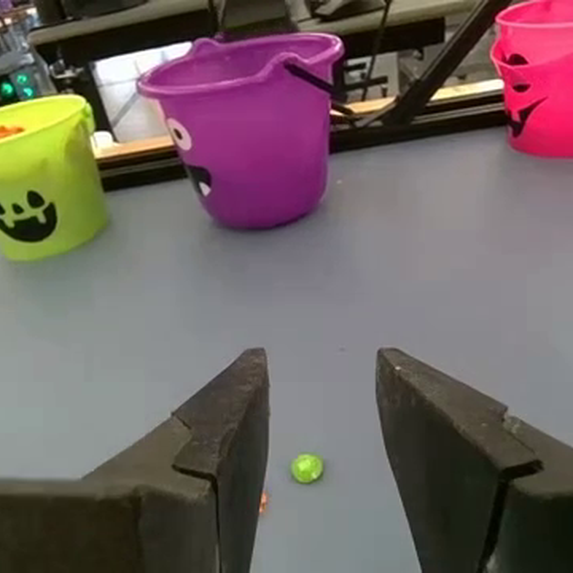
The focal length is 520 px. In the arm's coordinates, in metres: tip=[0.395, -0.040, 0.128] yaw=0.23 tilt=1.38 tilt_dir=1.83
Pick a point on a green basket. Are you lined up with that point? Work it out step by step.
Green basket: at (23, 177)
Going straight down, the gripper lands: below the image
Gap right in the image ≈ -0.231 m
Gap up in the image ≈ 0.335 m
Image right, in the arm's axes = (cos(yaw), sin(yaw)) = (cos(0.23), sin(0.23)) = (0.974, 0.228)
Image up, in the arm's axes = (-sin(yaw), cos(yaw)) = (-0.228, 0.974)
Move = gap right · image right + gap up · image up = -0.231 · (0.974, 0.228) + 0.335 · (-0.228, 0.974) = (-0.301, 0.274) m
Target = tip + move = (0.395, -0.040) + (-0.301, 0.274) = (0.094, 0.234) m
Length of the move = √((-0.301)² + 0.274²) = 0.407 m
Lined up (within 0.02 m)? 0.407 ≥ 0.02, so no
